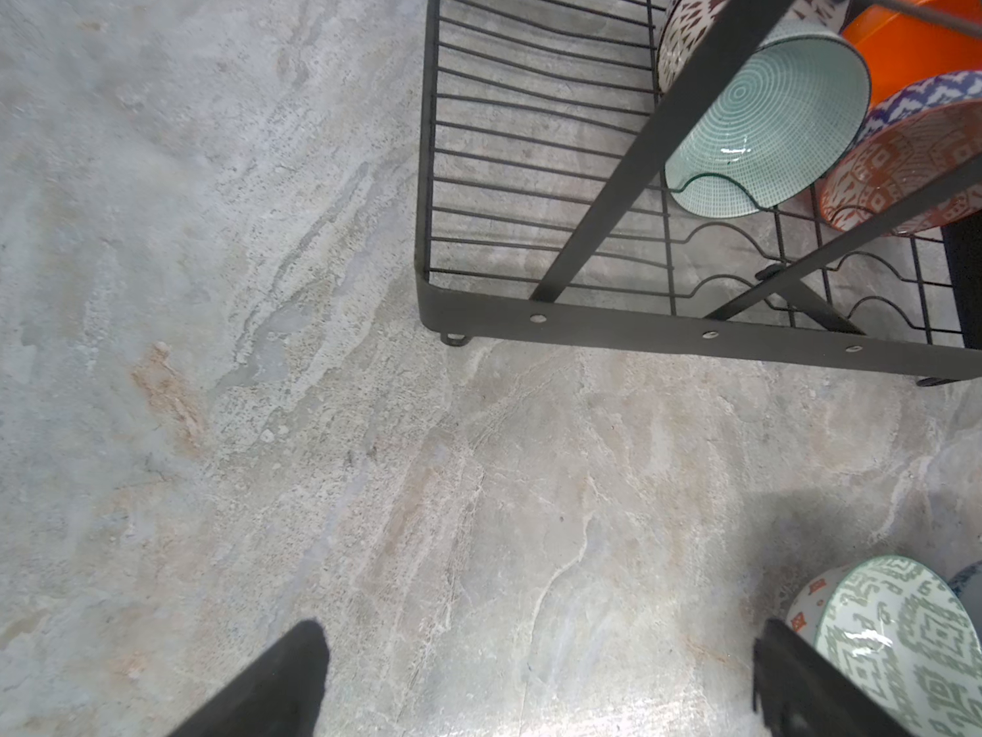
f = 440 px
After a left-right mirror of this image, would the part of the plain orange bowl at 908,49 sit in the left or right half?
left
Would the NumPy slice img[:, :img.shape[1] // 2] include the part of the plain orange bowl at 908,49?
no
